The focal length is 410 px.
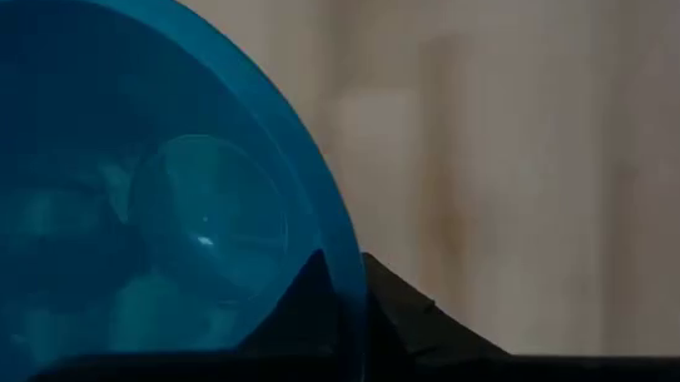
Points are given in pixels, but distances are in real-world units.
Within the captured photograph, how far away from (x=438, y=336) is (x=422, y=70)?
7.03 inches

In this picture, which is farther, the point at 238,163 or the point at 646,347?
the point at 646,347

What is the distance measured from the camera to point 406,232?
0.222 m

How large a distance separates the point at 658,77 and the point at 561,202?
0.073 metres

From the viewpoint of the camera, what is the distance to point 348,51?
0.223 metres

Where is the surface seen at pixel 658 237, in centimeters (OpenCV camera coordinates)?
(15.6, 2.3, 20.4)

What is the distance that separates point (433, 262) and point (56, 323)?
17.4 centimetres

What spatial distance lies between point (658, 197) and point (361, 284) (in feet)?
0.628

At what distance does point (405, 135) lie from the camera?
0.220 m

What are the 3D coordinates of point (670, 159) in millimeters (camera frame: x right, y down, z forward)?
(160, -15, 202)

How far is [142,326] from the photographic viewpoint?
5.70 inches

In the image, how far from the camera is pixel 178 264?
146 mm

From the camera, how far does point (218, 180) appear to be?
0.135 metres

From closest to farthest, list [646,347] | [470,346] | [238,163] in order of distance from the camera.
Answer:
[470,346] < [238,163] < [646,347]

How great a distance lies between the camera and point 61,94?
4.84 inches

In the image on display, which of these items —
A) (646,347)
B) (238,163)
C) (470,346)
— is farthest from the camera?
(646,347)

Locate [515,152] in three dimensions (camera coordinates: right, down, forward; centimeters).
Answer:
(9.0, -2.0, 21.2)

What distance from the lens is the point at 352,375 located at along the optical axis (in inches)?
3.45

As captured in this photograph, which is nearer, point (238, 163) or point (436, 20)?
point (238, 163)

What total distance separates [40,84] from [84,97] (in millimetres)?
12

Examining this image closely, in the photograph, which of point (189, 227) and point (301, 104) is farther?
point (301, 104)

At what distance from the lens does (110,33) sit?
0.349ft

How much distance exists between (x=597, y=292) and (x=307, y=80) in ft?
0.616
